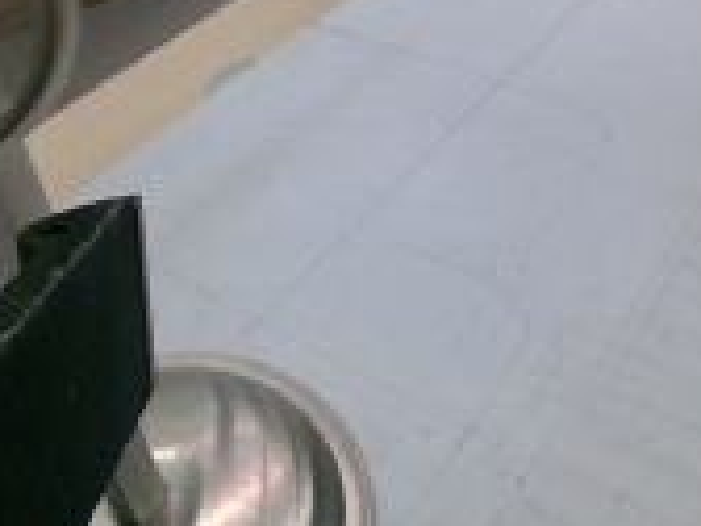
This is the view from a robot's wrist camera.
Q1. Check whether the distance from the camera to pixel (x=269, y=285) exceeds 0.9 meters. Reply YES or NO.
A1. NO

Q2. Check whether the distance from the camera to pixel (x=469, y=214) exceeds 0.64 meters. Reply YES or NO.
A2. NO

Q3. Check whether the distance from the camera to pixel (x=356, y=269) exceeds 0.26 meters. Reply YES or NO.
A3. YES

Q4. Check whether the distance from the camera to pixel (x=540, y=6) exceeds 1.1 meters. Reply YES or NO.
A4. NO

